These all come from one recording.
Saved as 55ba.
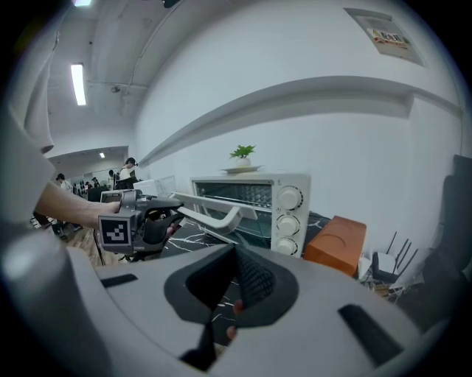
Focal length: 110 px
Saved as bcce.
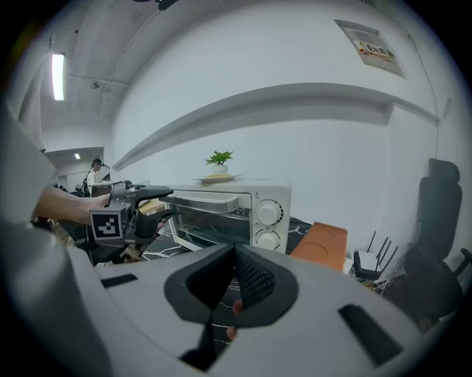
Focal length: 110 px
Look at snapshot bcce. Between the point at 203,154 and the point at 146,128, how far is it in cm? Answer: 84.1 cm
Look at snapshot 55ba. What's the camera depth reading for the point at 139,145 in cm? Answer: 211.9 cm
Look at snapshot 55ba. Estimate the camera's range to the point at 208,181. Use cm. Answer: 36.9 cm
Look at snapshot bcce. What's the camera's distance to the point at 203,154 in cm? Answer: 90.7 cm
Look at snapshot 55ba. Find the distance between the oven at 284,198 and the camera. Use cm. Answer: 21.1 cm
